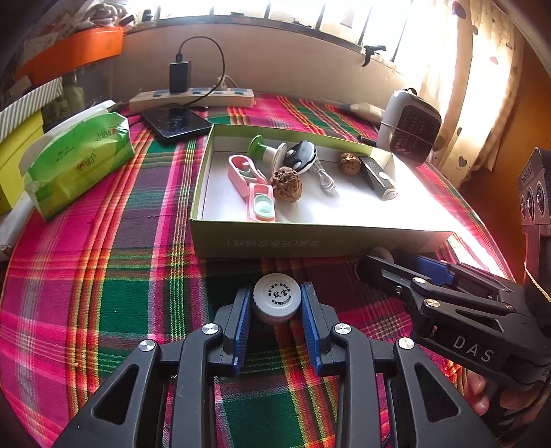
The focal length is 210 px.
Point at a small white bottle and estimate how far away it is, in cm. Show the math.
Location: (277, 301)
Edge pixels: (274, 272), (280, 322)
Size in pixels = sqrt((280 - 274)^2 + (322 - 272)^2) = 50 px
True size ≈ 2.8 cm
Depth = focal length * true size / size in pixels = 210 * 2.8 / 50 = 11.8 cm
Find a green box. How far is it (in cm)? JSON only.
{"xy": [276, 238], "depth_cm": 12.7}
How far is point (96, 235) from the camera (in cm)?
12.7
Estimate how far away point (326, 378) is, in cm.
10.0
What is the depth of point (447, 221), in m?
0.171
